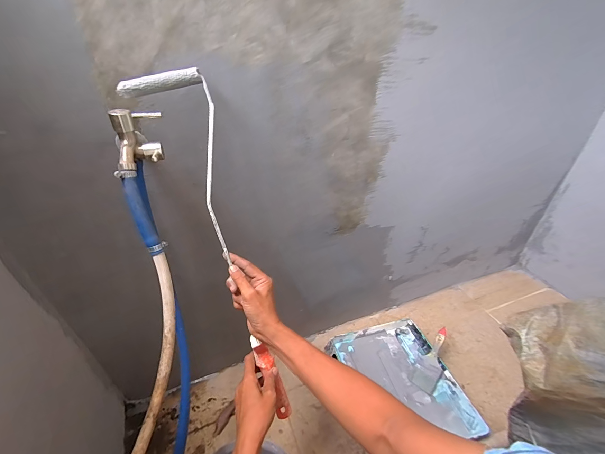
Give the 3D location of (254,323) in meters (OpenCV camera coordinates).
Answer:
(-0.074, 0.148, 0.422)

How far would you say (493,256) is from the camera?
3.963ft

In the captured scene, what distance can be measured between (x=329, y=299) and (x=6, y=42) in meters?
0.882

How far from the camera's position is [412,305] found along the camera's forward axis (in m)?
1.062

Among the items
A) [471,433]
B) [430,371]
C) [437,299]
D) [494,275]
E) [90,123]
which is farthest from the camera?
[494,275]

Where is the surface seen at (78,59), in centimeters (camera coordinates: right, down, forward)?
(-31.8, -23.9, 39.1)

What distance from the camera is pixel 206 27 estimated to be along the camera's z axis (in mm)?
418

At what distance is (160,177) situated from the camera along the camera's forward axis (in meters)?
0.516

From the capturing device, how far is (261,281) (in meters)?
0.456

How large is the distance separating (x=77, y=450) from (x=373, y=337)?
764mm

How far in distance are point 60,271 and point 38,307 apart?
7.6 centimetres

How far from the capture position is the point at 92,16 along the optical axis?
1.209 ft

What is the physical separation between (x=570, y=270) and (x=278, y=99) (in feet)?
4.430

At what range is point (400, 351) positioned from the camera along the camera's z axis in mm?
866

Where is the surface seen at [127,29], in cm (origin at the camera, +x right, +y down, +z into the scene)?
(-24.6, -27.8, 38.7)

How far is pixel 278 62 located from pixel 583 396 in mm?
622

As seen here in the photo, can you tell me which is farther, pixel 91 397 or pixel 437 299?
pixel 437 299

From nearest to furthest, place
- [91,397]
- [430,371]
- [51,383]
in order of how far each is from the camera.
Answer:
1. [51,383]
2. [91,397]
3. [430,371]

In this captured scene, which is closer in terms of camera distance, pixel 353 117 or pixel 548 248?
pixel 353 117

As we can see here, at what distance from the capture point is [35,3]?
34.8 centimetres

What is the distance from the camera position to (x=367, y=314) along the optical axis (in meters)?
0.999

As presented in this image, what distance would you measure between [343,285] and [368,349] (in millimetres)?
209
